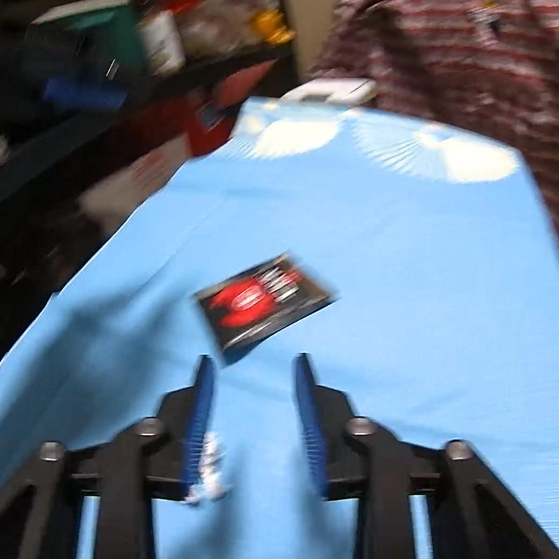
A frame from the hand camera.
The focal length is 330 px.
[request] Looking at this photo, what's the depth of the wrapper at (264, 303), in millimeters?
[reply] 236 millimeters.
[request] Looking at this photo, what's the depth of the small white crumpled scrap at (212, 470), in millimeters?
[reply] 162 millimeters.
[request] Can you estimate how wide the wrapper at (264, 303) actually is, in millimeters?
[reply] 83 millimeters.
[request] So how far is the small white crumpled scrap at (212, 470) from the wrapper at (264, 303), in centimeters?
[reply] 12.0 centimeters.
